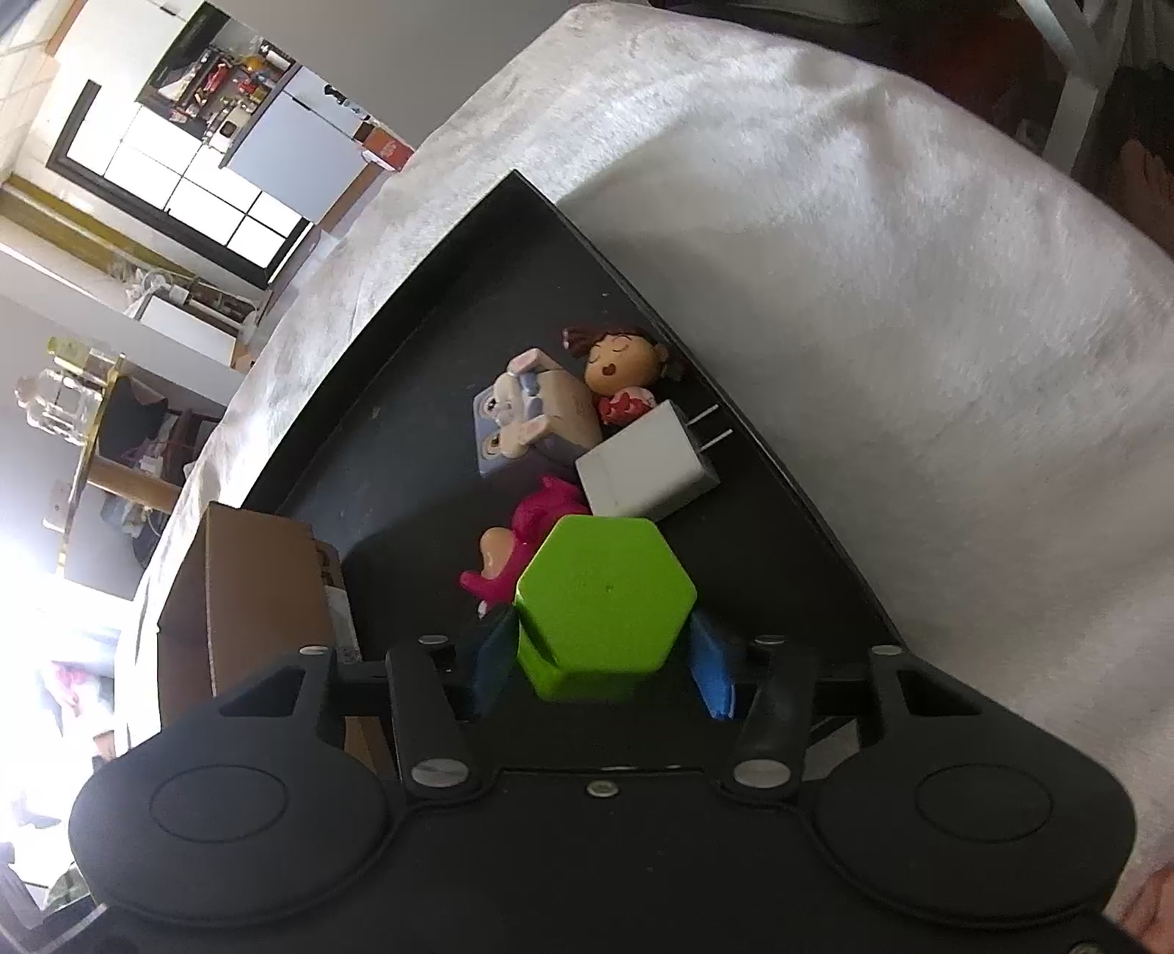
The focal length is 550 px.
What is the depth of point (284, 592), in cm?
25.3
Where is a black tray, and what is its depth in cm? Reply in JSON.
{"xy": [376, 465], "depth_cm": 33.9}
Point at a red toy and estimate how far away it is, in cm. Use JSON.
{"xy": [507, 551], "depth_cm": 20.7}
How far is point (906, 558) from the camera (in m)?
0.151
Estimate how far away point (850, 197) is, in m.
0.188
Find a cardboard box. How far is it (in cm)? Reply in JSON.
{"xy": [250, 597], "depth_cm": 23.4}
